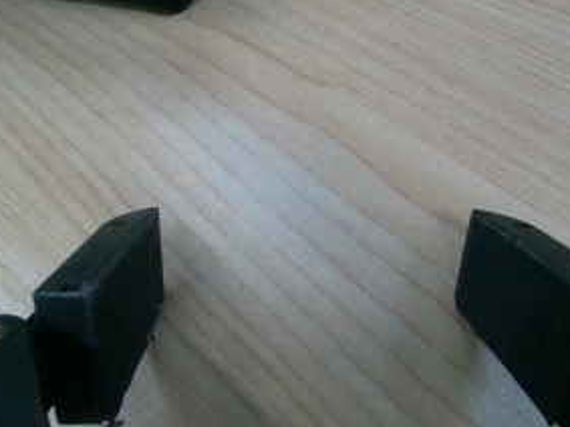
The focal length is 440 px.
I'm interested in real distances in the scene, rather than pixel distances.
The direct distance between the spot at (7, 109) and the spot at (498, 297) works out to 0.141 meters.
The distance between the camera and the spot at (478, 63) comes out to 0.145 meters.
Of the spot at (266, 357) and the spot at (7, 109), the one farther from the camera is the spot at (7, 109).
